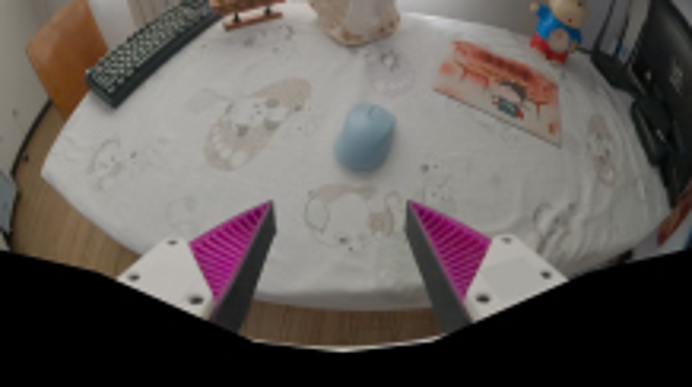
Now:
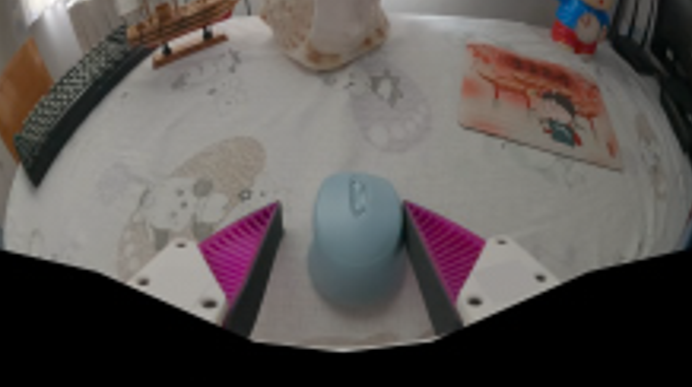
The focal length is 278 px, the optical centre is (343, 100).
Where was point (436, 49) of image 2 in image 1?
[429, 41]
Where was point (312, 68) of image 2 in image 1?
[343, 42]
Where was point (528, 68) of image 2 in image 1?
[496, 62]
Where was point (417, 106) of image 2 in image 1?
[407, 74]
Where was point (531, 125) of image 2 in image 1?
[484, 97]
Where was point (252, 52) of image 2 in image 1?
[302, 27]
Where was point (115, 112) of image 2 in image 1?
[197, 57]
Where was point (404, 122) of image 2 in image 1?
[397, 81]
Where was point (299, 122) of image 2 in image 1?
[333, 73]
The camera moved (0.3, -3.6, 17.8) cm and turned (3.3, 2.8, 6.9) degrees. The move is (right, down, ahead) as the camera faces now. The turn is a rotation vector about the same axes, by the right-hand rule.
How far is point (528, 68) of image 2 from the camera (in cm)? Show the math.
Match in image 1: (496, 62)
Lens distortion: too large to triangulate
Estimated depth ≈ 34.9 cm
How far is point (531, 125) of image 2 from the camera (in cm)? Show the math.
Match in image 1: (484, 97)
Lens distortion: too large to triangulate
Estimated depth ≈ 26.3 cm
